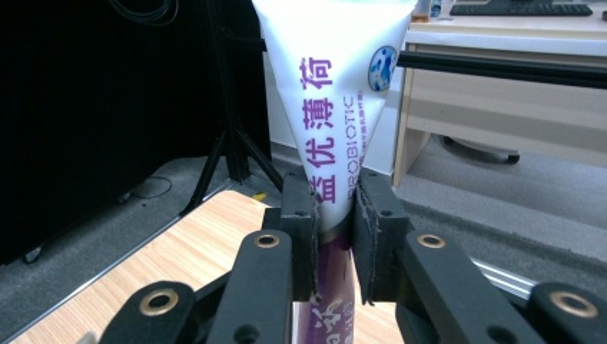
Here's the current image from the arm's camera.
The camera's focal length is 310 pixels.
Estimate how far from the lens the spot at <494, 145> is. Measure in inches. 46.3 inches
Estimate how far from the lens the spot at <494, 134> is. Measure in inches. 45.5 inches
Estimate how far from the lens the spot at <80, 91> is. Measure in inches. 47.0 inches
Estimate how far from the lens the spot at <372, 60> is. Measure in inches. 3.0 inches
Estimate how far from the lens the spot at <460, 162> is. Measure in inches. 64.8 inches
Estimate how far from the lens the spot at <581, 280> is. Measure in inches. 41.2 inches
